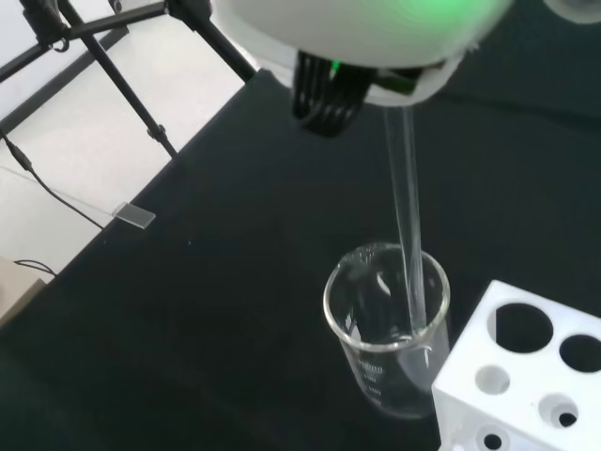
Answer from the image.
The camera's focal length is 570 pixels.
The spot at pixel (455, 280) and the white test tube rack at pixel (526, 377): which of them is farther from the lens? spot at pixel (455, 280)
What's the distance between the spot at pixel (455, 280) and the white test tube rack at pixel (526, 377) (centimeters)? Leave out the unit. 15
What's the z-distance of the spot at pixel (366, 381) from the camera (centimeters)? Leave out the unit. 33
